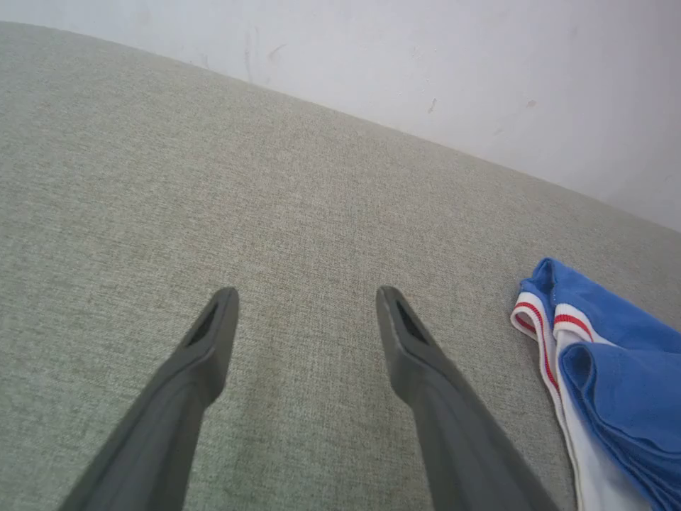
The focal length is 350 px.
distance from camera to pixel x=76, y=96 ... 0.240 m
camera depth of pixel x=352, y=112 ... 0.518 m
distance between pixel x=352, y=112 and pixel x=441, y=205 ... 0.306 m
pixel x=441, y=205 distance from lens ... 0.274 m
